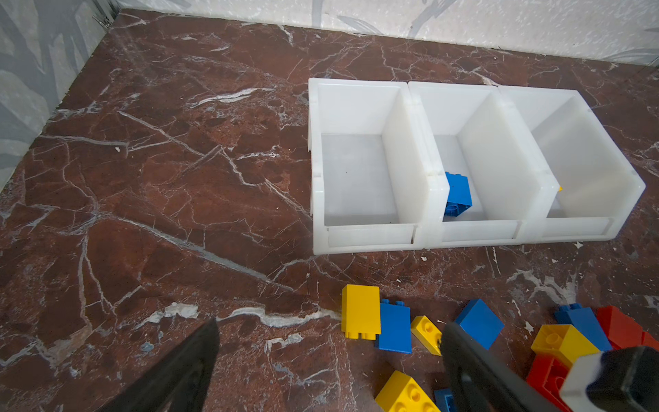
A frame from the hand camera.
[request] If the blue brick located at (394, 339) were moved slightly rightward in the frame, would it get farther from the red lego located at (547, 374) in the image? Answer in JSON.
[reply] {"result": "no"}
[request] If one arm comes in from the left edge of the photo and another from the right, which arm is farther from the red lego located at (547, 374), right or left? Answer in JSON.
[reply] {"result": "left"}
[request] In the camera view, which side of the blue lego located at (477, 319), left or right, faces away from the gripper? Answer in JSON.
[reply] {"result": "right"}
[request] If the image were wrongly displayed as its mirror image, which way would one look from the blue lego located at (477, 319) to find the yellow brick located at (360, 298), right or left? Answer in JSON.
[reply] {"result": "right"}
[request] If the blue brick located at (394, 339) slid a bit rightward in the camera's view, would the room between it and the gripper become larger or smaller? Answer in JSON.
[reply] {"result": "larger"}
